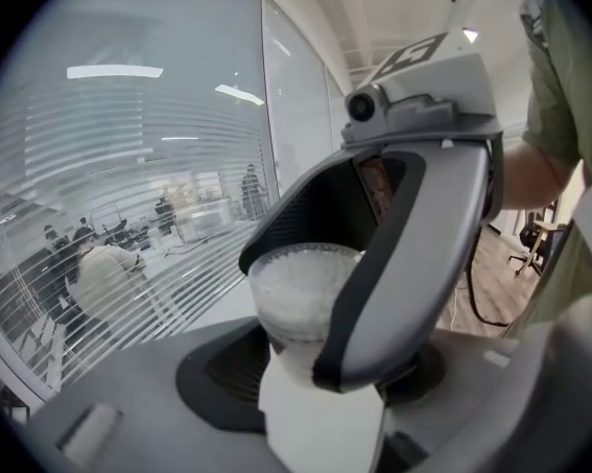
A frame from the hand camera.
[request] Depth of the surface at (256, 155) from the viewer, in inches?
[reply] About 24.3 in
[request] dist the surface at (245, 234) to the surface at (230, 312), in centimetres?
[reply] About 30.1 cm
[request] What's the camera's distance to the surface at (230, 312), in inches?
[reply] About 16.7 in
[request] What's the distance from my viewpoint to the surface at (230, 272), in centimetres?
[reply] About 54.9 cm
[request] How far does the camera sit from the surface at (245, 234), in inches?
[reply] About 24.2 in
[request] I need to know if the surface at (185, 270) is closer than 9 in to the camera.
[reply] No
